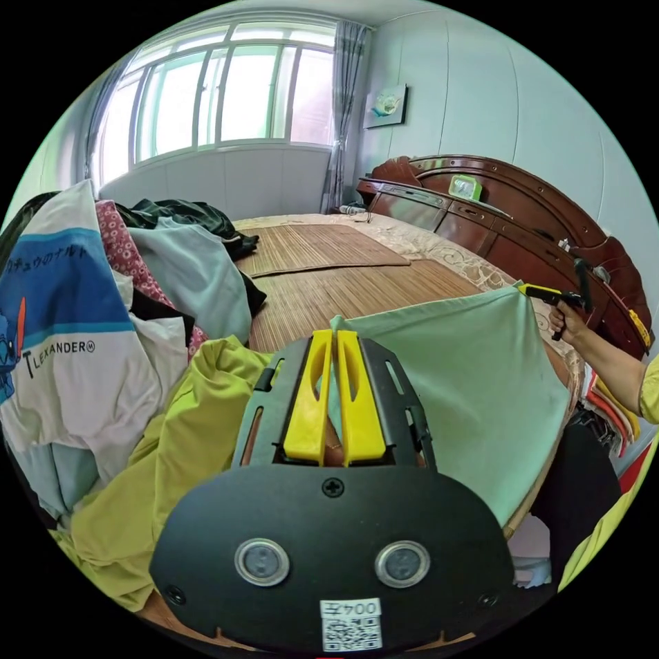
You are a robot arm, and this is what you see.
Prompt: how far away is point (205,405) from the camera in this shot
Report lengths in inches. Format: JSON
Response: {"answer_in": 8.1}

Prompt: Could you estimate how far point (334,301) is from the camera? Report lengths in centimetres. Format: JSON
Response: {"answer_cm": 57.5}

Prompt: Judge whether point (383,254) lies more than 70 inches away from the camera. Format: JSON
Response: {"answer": false}

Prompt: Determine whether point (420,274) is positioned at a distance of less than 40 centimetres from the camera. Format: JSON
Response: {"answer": false}

